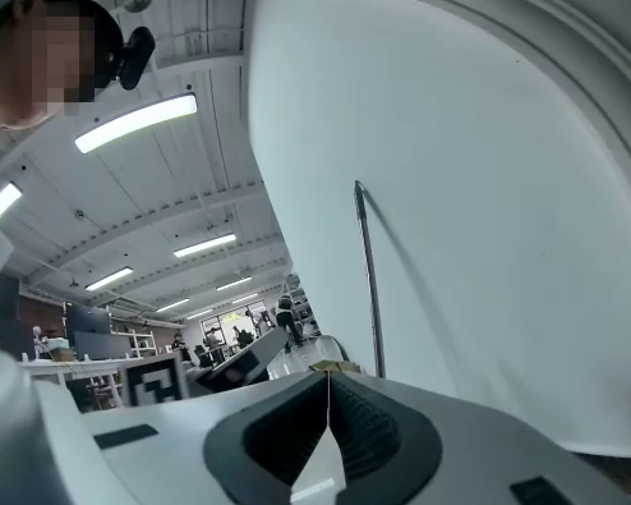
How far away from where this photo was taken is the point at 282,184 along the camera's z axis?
1.152 meters

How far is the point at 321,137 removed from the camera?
1.936ft

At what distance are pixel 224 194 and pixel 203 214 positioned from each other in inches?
25.09

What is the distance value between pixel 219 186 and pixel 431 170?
332.5 centimetres

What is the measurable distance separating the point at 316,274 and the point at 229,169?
2572mm

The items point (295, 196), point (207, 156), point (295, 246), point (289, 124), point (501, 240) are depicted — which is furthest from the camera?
point (207, 156)

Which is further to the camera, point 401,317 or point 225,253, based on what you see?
point 225,253

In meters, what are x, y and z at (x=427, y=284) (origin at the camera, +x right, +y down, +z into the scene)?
(0.230, 0.064, 0.356)

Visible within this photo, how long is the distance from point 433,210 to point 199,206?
3403mm

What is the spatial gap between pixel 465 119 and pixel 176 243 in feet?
15.314

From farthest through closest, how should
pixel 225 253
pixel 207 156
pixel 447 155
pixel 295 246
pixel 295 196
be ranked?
1. pixel 225 253
2. pixel 207 156
3. pixel 295 246
4. pixel 295 196
5. pixel 447 155

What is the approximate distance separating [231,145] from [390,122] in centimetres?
271.3

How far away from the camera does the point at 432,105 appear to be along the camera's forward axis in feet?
0.786

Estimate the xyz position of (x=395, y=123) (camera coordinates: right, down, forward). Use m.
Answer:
(0.149, -0.253, 0.320)

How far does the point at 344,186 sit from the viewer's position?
552mm

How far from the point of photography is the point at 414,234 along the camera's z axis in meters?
0.358

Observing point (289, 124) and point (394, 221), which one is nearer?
point (394, 221)

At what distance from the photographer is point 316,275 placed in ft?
3.385

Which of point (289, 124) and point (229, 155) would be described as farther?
point (229, 155)

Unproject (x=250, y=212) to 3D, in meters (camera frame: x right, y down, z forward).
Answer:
(-1.332, -0.822, 3.903)

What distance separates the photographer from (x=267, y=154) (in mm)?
1335

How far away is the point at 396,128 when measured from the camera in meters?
0.322

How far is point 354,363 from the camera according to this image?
2.752 ft
